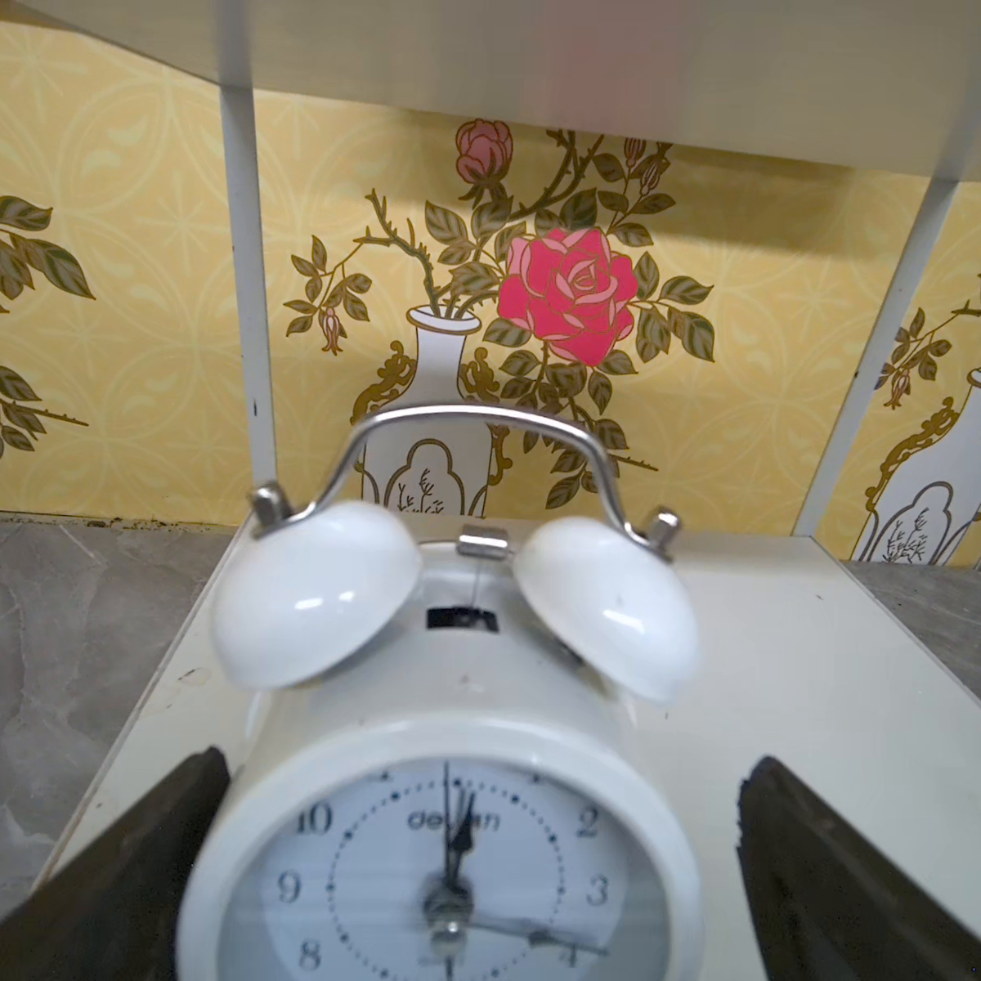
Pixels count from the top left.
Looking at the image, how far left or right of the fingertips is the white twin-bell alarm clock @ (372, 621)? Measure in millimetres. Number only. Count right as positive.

-14

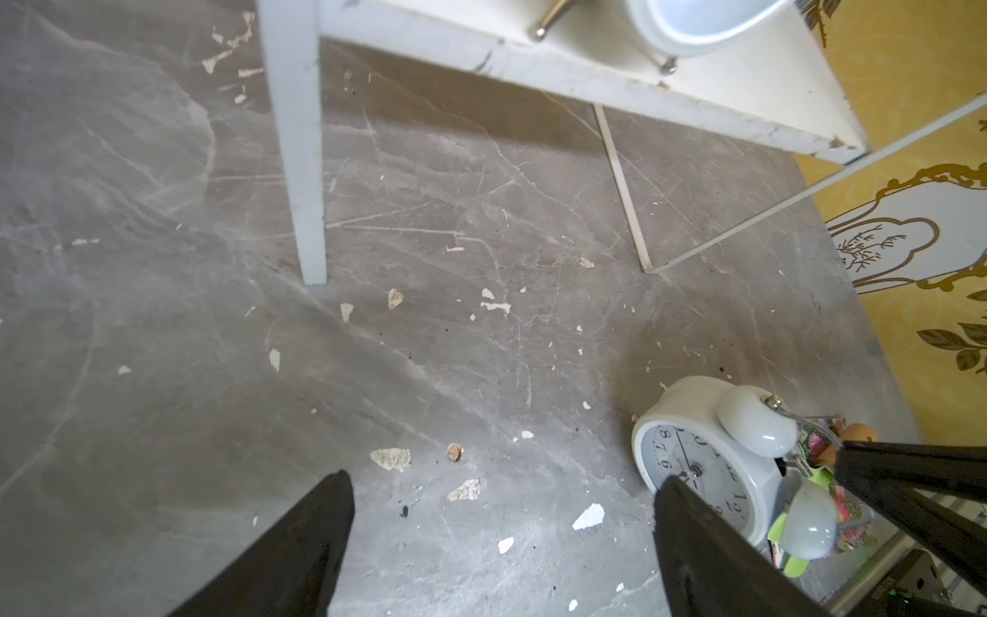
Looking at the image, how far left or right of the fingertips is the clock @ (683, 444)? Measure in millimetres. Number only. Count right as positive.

118

